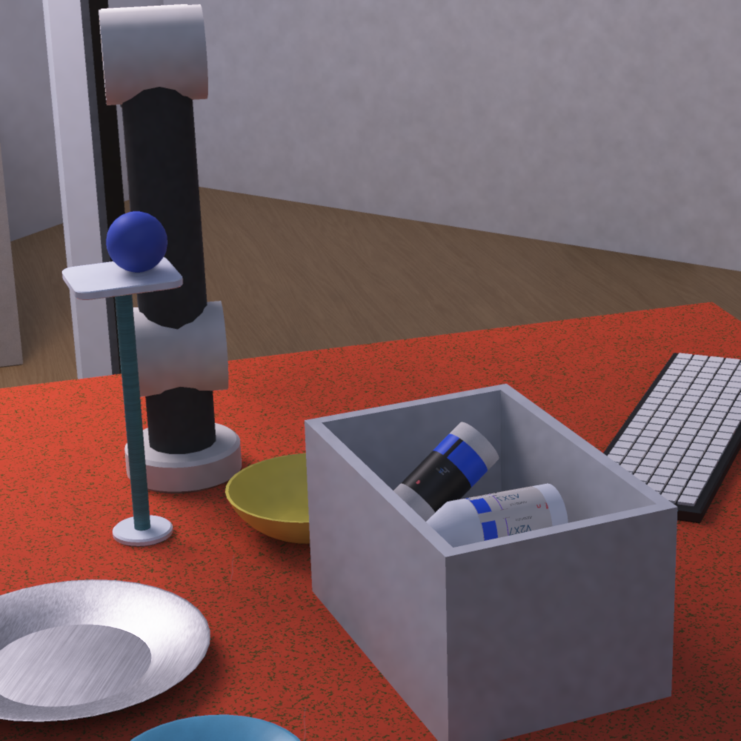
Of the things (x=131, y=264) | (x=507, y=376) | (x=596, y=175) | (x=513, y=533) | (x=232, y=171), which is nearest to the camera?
(x=513, y=533)

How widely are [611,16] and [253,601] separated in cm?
326.6

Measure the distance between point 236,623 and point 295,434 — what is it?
0.436m

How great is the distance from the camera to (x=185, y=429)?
1881mm

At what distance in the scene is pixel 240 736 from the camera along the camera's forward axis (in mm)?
1417

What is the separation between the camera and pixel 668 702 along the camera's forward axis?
146.9 cm

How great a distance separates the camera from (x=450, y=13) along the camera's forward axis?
16.098 feet

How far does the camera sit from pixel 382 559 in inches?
58.19

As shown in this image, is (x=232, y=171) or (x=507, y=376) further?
(x=232, y=171)

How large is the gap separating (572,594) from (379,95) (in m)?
3.837

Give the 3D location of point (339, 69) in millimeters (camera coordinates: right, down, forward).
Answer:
(-88, -860, 5172)

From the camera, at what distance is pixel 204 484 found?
6.170ft

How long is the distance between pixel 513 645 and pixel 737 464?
1.939 ft

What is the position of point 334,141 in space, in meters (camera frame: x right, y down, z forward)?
(-0.104, -0.666, 5.262)

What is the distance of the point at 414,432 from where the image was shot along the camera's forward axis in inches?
64.73

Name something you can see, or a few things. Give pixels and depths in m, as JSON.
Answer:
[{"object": "ball", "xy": [136, 241], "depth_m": 1.665}, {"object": "keyboard", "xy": [685, 432], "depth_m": 1.951}]

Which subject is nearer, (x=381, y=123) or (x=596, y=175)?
(x=596, y=175)

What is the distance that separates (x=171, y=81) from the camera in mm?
1783
